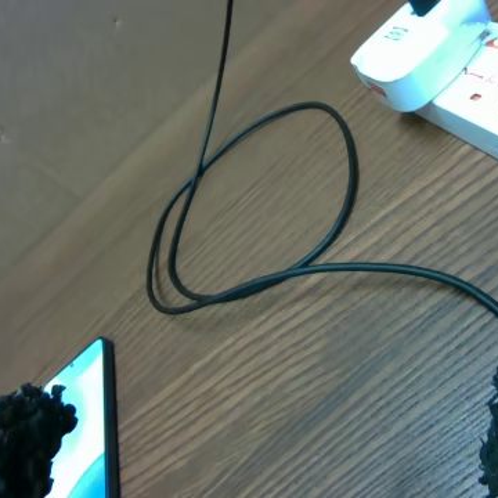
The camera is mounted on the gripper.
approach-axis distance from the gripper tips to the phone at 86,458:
13 centimeters
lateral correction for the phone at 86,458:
Left
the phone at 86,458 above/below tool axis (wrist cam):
Down: 17 centimeters
